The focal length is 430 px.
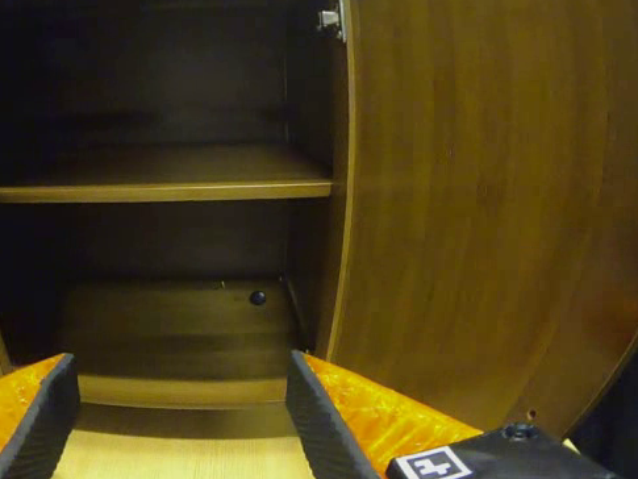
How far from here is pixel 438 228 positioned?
0.766 feet

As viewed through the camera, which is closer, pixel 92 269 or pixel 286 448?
pixel 286 448

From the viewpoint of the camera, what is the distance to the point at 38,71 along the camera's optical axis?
1.692ft

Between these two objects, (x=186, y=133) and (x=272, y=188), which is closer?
(x=272, y=188)

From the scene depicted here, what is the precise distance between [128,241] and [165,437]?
0.401m

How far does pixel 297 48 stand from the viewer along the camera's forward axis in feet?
1.639

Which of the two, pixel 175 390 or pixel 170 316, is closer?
pixel 175 390

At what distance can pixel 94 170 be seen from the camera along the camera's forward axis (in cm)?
39.0

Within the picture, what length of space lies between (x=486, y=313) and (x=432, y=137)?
0.110 meters

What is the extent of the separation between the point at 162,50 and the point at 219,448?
0.672 m

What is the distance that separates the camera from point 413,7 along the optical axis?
8.25 inches

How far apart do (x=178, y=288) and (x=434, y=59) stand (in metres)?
0.627

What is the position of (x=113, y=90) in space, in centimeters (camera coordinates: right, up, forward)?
(-31.4, 26.8, 56.8)

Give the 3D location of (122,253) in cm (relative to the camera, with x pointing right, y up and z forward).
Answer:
(-35.2, -3.5, 70.9)

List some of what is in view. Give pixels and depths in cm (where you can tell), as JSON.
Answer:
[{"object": "shelf", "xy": [150, 175]}, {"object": "bare bottom board", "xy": [170, 333], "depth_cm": 58.0}]

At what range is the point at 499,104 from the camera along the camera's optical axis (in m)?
0.166

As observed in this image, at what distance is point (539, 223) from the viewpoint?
15.2 centimetres

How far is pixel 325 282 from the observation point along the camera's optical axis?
1.440 feet
